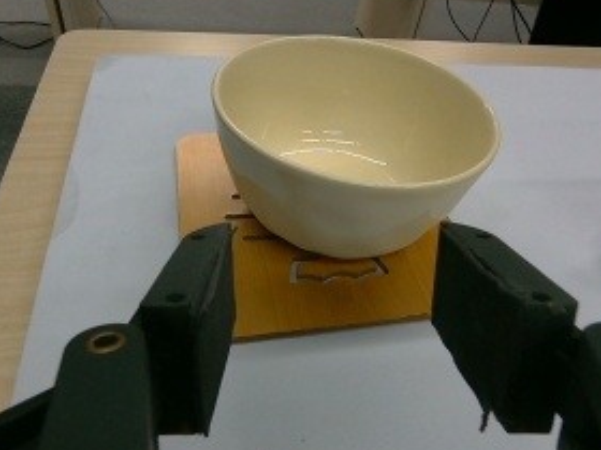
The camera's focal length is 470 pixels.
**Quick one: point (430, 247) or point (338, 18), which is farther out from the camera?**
Point (338, 18)

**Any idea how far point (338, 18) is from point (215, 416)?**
Roughly 2403 mm

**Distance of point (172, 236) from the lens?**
Roughly 220 mm

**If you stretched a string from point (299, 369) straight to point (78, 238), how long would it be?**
Roughly 118 mm

